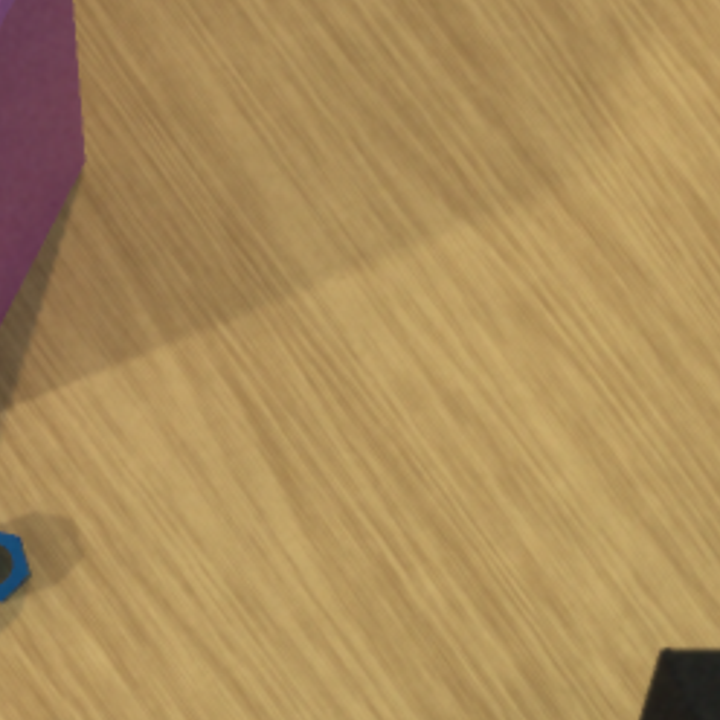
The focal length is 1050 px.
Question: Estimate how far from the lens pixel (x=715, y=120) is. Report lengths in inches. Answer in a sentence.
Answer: The z-distance from the camera to pixel (x=715, y=120) is 10.0 in.

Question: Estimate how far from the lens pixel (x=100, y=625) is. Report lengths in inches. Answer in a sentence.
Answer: The z-distance from the camera to pixel (x=100, y=625) is 7.7 in.

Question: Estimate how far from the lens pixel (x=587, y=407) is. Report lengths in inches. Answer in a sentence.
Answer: The z-distance from the camera to pixel (x=587, y=407) is 9.0 in.

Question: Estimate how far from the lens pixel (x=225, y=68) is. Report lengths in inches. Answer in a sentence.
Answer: The z-distance from the camera to pixel (x=225, y=68) is 9.1 in.

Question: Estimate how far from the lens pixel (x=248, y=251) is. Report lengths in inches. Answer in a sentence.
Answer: The z-distance from the camera to pixel (x=248, y=251) is 8.7 in.

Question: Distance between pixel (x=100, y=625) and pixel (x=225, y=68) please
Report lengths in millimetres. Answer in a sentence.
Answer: As the crow flies, pixel (x=100, y=625) to pixel (x=225, y=68) is 119 mm.

